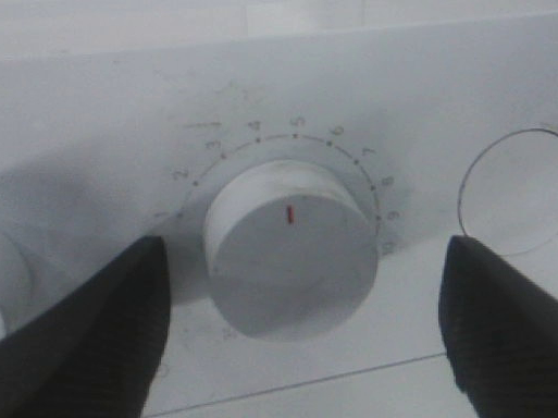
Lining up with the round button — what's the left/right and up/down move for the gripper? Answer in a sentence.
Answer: Lining up the fingers on the round button means moving them 5.8 cm to the right and 1.0 cm up.
